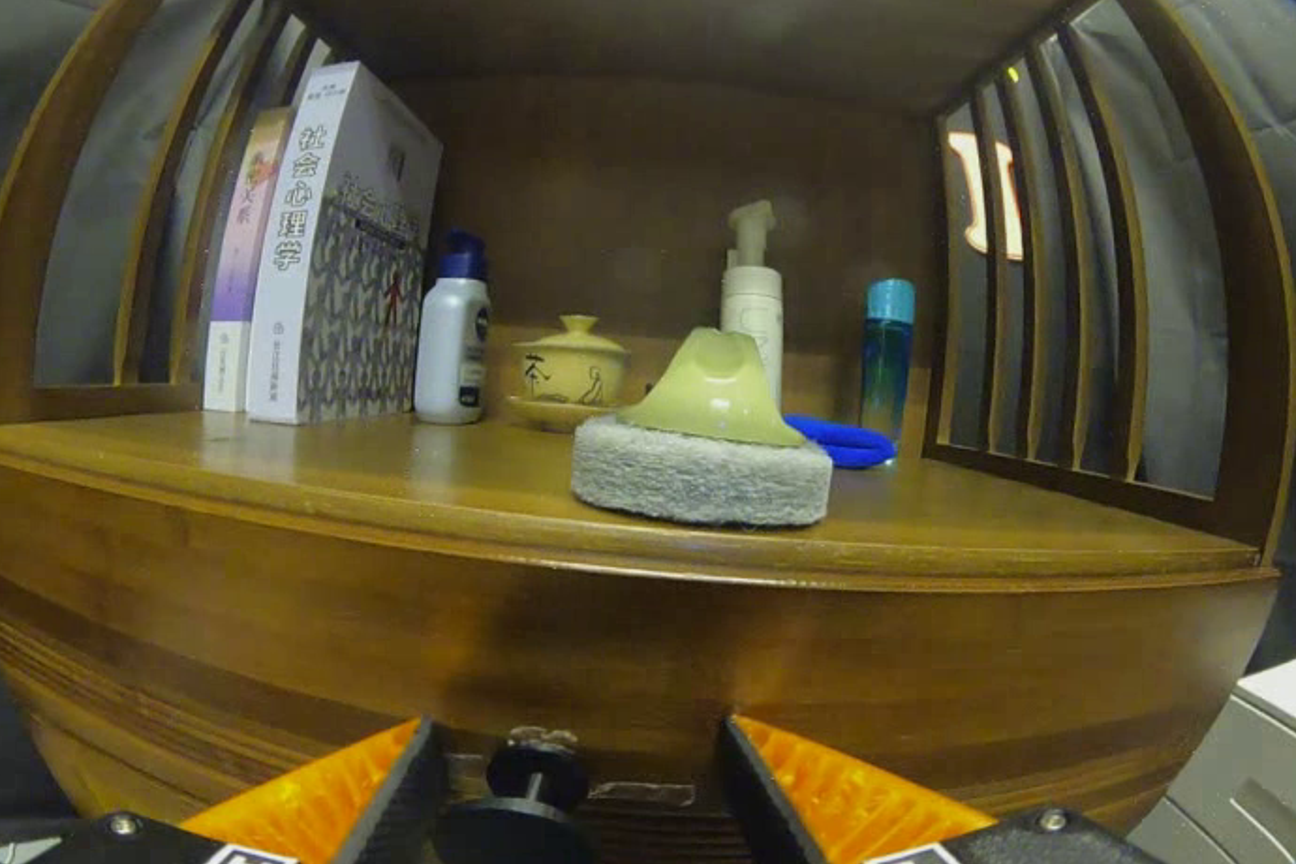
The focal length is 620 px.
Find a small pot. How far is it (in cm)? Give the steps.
Pixel: (566, 365)
Edges: (515, 361), (626, 361)
Size in the image = 626 − 515 = 111 px
Real size ≈ 6.8 cm
Depth = focal length × real size / size in the image = 620 × 6.8 / 111 = 38.0 cm
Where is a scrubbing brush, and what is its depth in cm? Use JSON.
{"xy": [692, 459], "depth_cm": 15.3}
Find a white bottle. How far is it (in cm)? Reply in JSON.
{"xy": [449, 374], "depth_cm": 35.9}
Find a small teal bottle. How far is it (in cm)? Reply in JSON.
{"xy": [893, 295], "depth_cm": 35.9}
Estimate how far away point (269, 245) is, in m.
0.284
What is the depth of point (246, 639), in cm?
14.8
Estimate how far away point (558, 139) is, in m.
0.458
